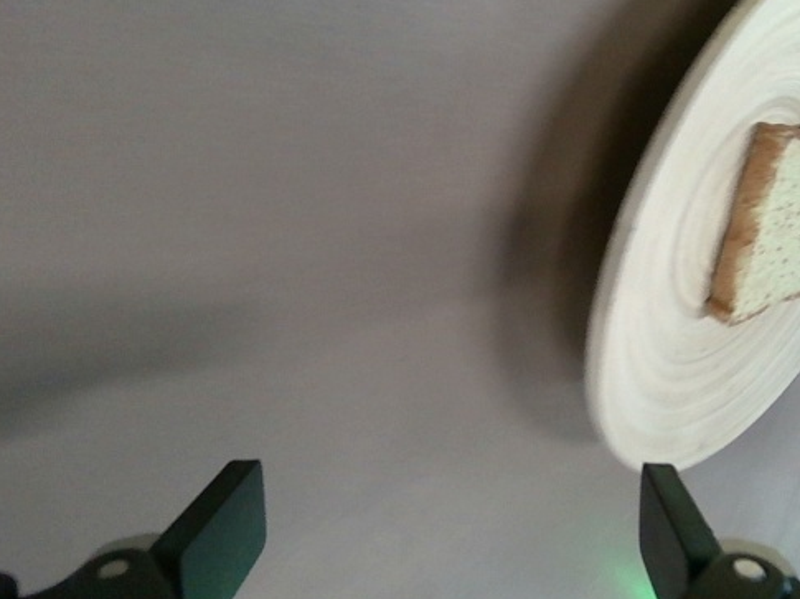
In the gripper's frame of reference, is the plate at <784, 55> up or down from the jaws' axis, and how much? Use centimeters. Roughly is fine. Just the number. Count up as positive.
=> 15
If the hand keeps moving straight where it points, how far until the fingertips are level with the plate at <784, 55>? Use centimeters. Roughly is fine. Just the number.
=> 16
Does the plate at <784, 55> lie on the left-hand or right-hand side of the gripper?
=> right
